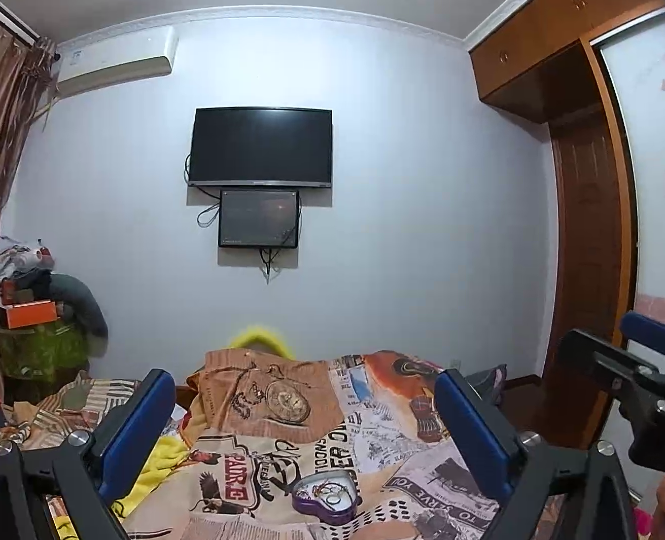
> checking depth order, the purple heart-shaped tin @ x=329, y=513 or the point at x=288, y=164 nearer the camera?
the purple heart-shaped tin @ x=329, y=513
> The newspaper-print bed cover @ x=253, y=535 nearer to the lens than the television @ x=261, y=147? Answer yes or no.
yes
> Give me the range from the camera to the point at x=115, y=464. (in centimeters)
6.1cm.
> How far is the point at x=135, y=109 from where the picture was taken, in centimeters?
Its depth is about 135.9cm.
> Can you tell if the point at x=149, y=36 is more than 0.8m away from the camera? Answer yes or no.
yes
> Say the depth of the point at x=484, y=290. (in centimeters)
Depth: 183.0cm.
